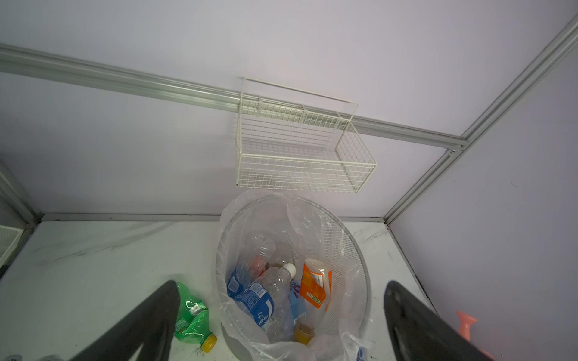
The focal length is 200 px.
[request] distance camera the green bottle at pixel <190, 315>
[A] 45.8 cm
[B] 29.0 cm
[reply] A
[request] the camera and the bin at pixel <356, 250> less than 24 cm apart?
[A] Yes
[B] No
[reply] B
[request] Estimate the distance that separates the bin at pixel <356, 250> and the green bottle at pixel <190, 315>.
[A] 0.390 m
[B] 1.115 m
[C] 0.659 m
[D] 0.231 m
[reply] A
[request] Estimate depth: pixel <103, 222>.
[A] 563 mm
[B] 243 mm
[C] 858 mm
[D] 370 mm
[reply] A
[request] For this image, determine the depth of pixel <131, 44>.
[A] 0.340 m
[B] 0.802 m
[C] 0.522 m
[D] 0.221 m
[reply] A
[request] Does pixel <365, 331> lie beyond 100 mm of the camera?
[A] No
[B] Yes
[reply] B
